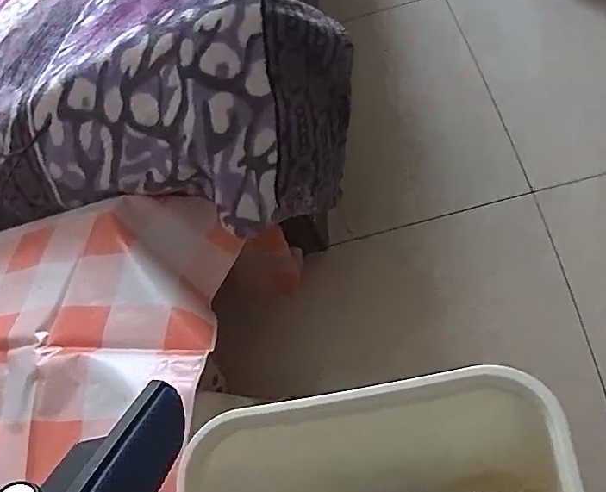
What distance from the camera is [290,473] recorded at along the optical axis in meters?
0.344

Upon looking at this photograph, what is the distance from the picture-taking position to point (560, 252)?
22.70 inches

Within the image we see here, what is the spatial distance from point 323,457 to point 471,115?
60.4 cm

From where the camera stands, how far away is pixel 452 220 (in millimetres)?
666

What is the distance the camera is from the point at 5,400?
40.2 centimetres

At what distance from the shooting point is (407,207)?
2.315ft

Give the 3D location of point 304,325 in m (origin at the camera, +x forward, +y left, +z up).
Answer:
(0.661, -0.001, -0.098)

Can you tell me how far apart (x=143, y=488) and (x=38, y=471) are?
1.108 ft

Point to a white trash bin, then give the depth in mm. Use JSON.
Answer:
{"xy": [559, 428], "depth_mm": 231}

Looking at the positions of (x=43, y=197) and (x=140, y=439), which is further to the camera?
(x=43, y=197)

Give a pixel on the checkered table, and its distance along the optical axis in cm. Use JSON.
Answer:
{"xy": [54, 316], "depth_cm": 43.7}

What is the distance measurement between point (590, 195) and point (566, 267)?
0.116 metres

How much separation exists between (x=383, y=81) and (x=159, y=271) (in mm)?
595

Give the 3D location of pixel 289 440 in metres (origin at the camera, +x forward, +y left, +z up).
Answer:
(0.316, 0.012, -0.120)

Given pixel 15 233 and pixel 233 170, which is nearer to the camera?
pixel 233 170

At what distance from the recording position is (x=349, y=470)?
34.9 centimetres

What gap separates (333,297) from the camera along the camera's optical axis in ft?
2.186

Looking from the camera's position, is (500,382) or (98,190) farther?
(98,190)

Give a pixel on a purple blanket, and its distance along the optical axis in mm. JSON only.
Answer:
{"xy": [71, 92], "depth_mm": 517}

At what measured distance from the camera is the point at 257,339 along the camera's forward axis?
2.217 ft
